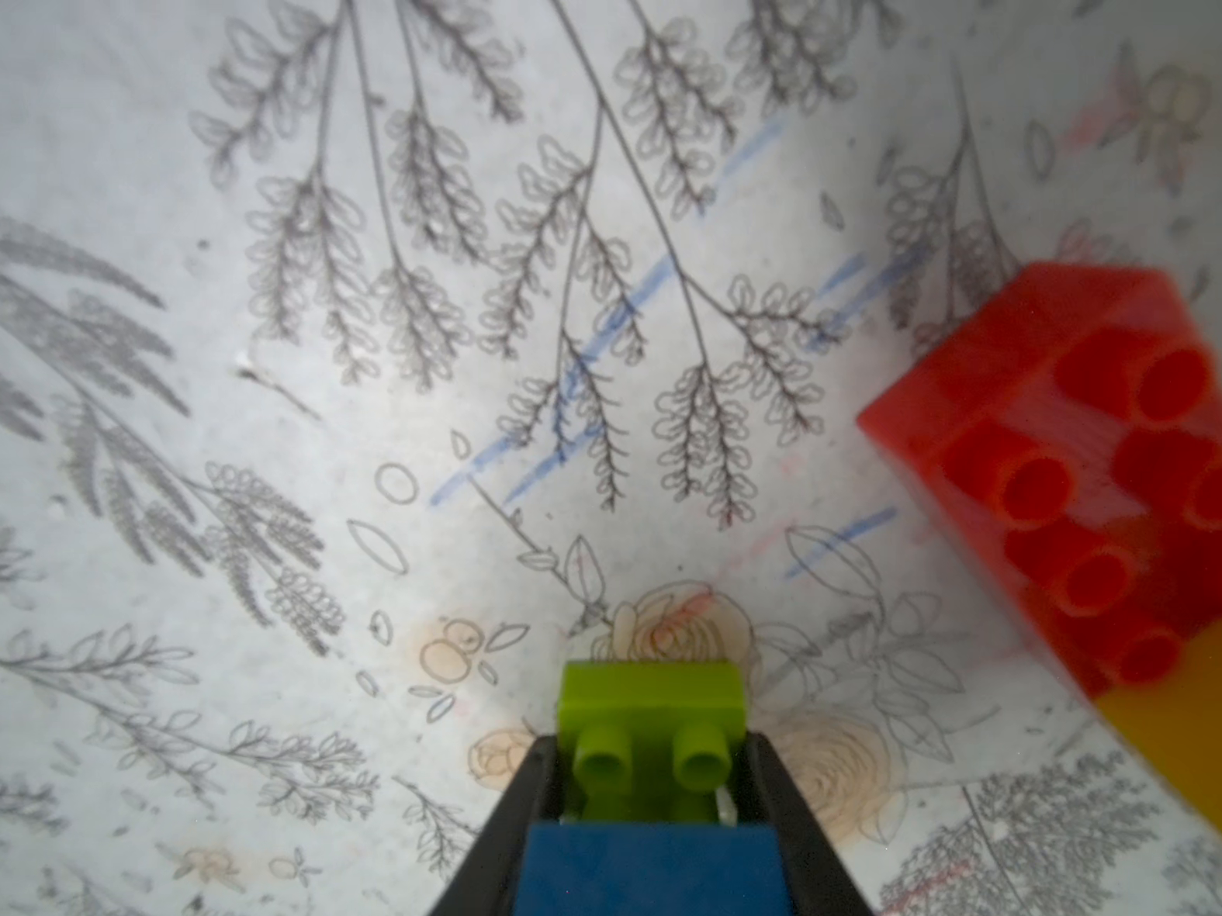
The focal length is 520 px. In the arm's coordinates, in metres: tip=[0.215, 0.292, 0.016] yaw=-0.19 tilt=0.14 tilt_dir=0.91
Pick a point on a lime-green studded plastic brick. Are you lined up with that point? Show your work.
Lime-green studded plastic brick: at (649, 719)
Where the gripper would land: (652, 762)
Error right in the picture ≈ -0.002 m
Error up in the picture ≈ 0.014 m
Picture right, in the arm's axes = (cos(yaw), sin(yaw)) = (cos(-0.19), sin(-0.19)) = (0.982, -0.189)
Picture up, in the arm's axes = (-sin(yaw), cos(yaw)) = (0.189, 0.982)
Move = error right × picture right + error up × picture up = -0.002 × (0.982, -0.189) + 0.014 × (0.189, 0.982) = (0.001, 0.014) m
New position = tip + move = (0.215, 0.292) + (0.001, 0.014) = (0.216, 0.306) m
Distance to move = √(0.001² + 0.014²) = 0.014 m
Lined up (within 0.02 m)? 0.014 < 0.02, so yes
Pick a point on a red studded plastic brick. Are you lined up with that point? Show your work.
Red studded plastic brick: at (1062, 424)
Where the gripper would land: (652, 762)
Error right in the picture ≈ 0.046 m
Error up in the picture ≈ 0.064 m
Picture right, in the arm's axes = (cos(yaw), sin(yaw)) = (cos(-0.19), sin(-0.19)) = (0.982, -0.189)
Picture up, in the arm's axes = (-sin(yaw), cos(yaw)) = (0.189, 0.982)
Move = error right × picture right + error up × picture up = 0.046 × (0.982, -0.189) + 0.064 × (0.189, 0.982) = (0.057, 0.054) m
New position = tip + move = (0.215, 0.292) + (0.057, 0.054) = (0.272, 0.346) m
Distance to move = √(0.057² + 0.054²) = 0.079 m
Lined up (within 0.02 m)? 0.079 ≥ 0.02, so no
